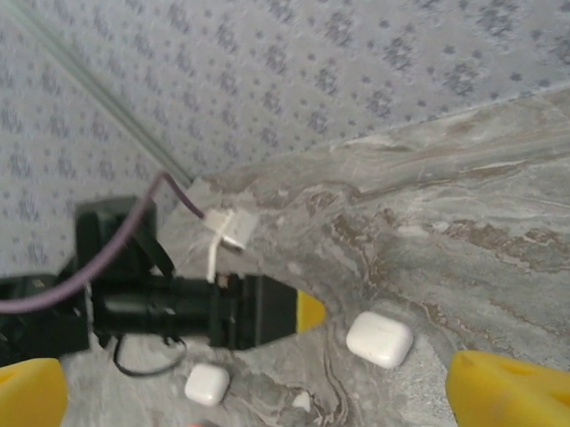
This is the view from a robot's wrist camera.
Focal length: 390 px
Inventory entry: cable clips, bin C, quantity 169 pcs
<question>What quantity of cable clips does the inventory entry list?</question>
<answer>169 pcs</answer>
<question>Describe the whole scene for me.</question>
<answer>A black robot arm reaches in from the left over a grey and brown marbled surface, with cables running around it. Small white objects lie on the surface, and the wall behind has a pale floral pattern. Yellow gripper fingers show at the bottom corners of the view.</answer>
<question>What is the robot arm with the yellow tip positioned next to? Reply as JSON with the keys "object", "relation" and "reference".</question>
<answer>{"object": "robot arm with the yellow tip", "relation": "next to", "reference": "white rounded case"}</answer>
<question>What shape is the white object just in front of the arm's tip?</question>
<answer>It is a rectangle with well-rounded corners.</answer>
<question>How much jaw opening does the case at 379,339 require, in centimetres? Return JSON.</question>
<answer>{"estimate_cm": 5.7}</answer>
